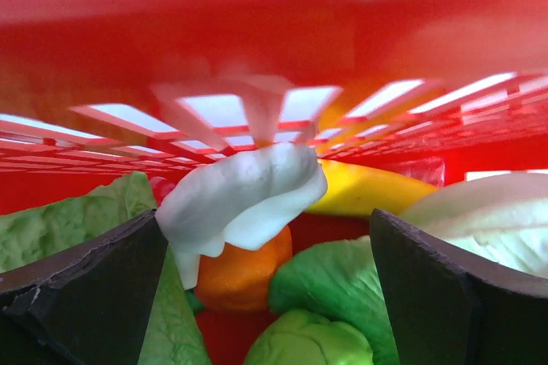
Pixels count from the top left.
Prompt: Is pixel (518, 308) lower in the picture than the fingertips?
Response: Yes.

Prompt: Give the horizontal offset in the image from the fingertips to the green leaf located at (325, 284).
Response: Right: 1.0in.

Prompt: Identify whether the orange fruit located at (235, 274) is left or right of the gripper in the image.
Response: Left.

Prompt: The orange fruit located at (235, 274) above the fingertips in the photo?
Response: No.

